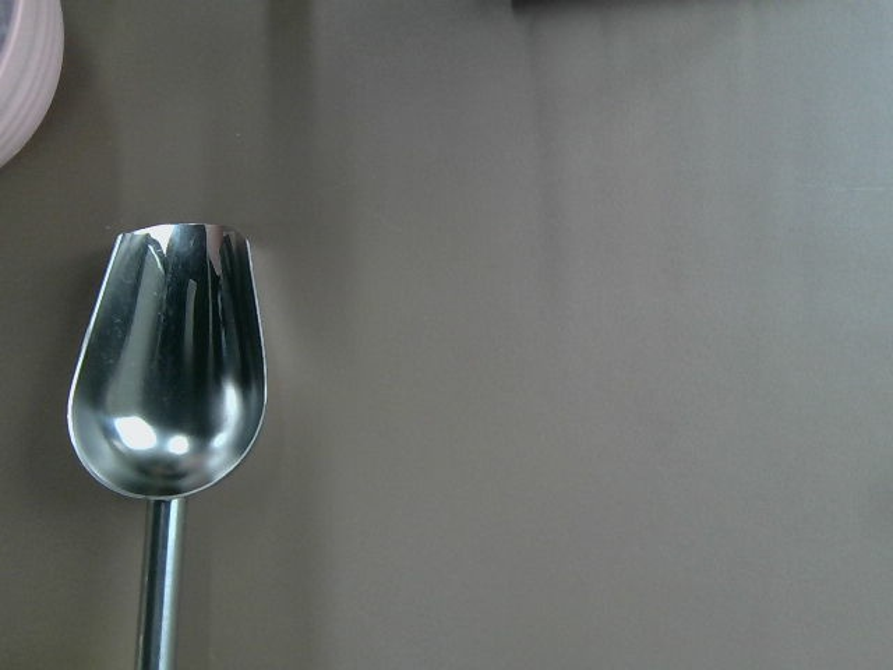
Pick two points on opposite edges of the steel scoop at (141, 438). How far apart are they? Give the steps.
Physical size ~ 8.6 cm
Edges: (69, 422), (239, 462)
Apparent size = sqrt((239 - 69)**2 + (462 - 422)**2) = 175 px
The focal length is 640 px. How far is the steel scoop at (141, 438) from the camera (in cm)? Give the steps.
Distance = focal length * physical size / apparent size = 640 * 8.6 / 175 = 31.5 cm
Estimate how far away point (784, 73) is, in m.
0.388
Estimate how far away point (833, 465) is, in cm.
38.5
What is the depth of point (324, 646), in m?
0.367
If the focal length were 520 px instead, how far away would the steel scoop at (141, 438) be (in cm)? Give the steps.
Distance = focal length * physical size / apparent size = 520 * 8.6 / 175 = 25.6 cm
